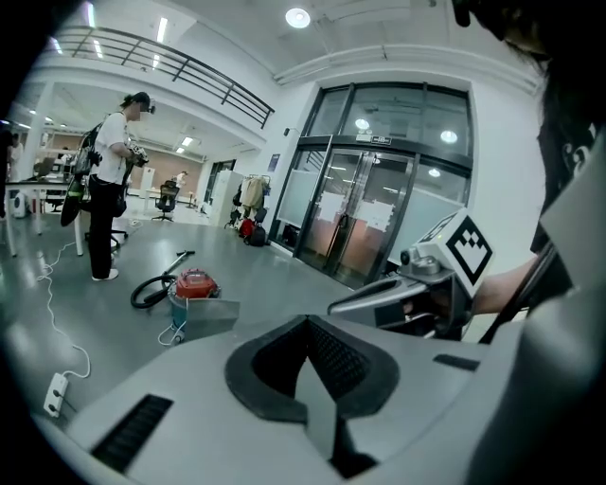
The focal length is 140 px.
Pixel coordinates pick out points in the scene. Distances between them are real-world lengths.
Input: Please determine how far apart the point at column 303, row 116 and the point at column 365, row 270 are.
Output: About 3.88 m
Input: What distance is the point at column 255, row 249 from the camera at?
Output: About 2.80 m
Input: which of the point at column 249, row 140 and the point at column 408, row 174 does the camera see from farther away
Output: The point at column 249, row 140
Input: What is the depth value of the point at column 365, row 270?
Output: About 2.33 m
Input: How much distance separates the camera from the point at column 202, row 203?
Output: About 5.99 m
